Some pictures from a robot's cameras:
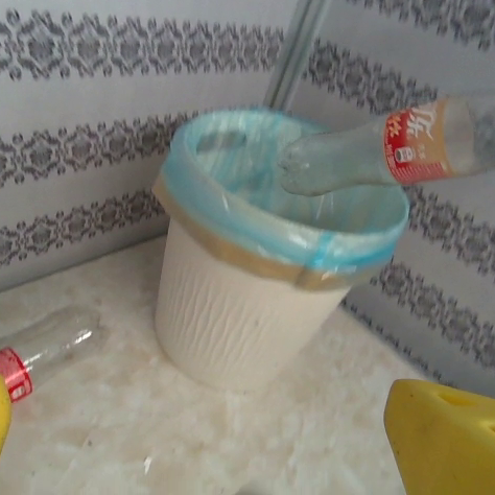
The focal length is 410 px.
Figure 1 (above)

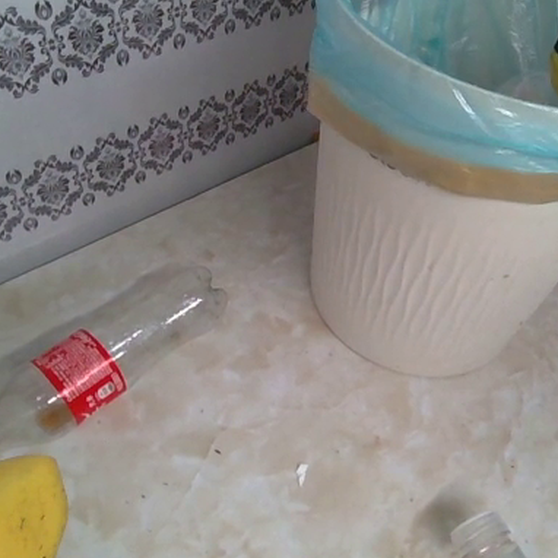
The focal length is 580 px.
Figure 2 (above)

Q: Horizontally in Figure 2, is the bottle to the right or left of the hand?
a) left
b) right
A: a)
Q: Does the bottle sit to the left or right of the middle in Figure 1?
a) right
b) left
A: a)
